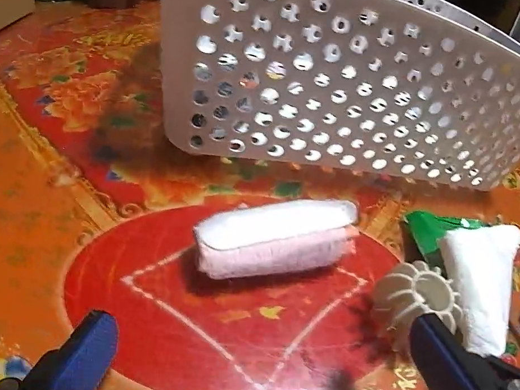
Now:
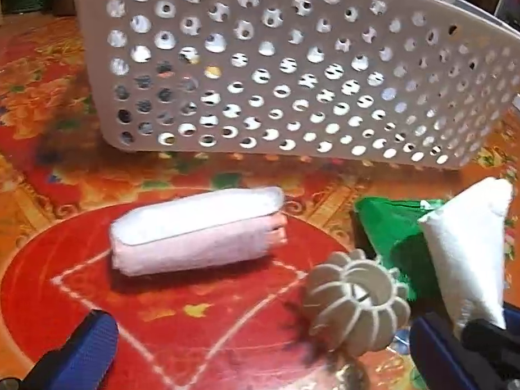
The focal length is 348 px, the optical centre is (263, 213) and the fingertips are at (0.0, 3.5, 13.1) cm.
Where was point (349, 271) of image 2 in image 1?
[416, 280]
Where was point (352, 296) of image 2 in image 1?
[420, 303]
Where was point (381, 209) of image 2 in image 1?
[430, 224]
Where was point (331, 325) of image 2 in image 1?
[398, 328]
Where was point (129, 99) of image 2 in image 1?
[206, 104]
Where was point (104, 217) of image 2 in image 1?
[172, 218]
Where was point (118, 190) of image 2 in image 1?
[185, 192]
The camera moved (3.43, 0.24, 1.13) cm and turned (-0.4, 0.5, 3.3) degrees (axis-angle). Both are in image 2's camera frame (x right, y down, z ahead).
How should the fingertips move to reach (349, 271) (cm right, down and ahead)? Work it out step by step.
Match in image 1: (416, 280)
Lens distortion: too large to triangulate
Estimated depth ≈ 12.8 cm
Right of the camera ≈ 3.3 cm
Down from the camera ≈ 2.2 cm
Offset = (right, down, depth) - fingertips = (3.3, 2.2, 12.8) - (0.0, 3.5, 13.1) = (3.3, -1.3, -0.3) cm
Would closing now pinch that exact spot? maybe
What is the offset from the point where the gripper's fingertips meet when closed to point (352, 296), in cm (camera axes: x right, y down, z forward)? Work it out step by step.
Match in image 1: (420, 303)
Lens distortion: too large to triangulate
Estimated depth ≈ 12.1 cm
Right of the camera ≈ 3.2 cm
Down from the camera ≈ 3.0 cm
Offset = (right, down, depth) - fingertips = (3.2, 3.0, 12.1) - (0.0, 3.5, 13.1) = (3.2, -0.5, -1.0) cm
Would closing now pinch that exact spot? maybe
